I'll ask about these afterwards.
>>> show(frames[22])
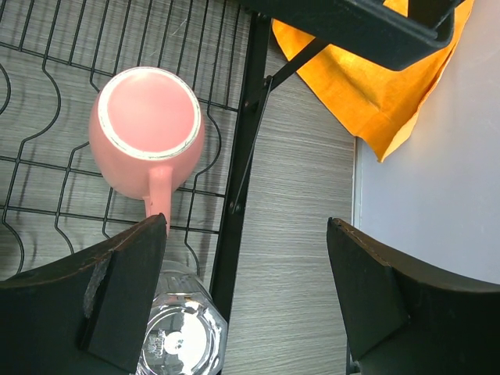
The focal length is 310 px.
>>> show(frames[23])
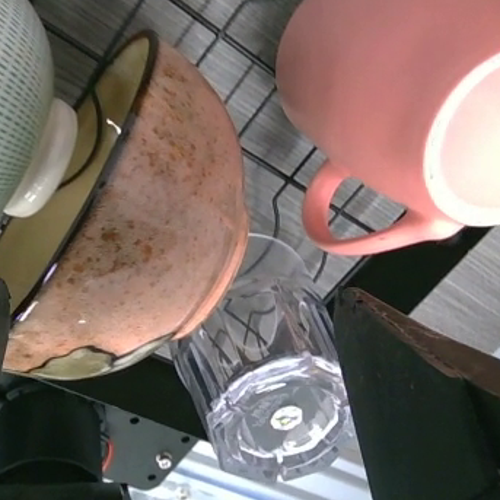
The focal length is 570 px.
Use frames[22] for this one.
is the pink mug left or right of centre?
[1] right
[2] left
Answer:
2
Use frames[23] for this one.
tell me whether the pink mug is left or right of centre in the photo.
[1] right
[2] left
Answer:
1
